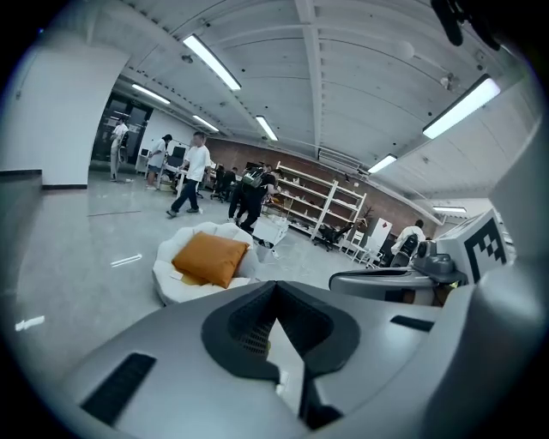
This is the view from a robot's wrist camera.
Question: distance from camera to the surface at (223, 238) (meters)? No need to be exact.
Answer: 1.00m

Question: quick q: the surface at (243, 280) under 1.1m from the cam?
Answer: Yep

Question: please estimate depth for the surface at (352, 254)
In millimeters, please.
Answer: 3637mm

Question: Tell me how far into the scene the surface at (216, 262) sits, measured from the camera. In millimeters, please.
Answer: 805mm

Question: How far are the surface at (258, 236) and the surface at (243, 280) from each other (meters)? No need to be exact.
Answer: 1.55m

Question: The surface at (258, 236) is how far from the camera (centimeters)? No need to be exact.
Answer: 236cm

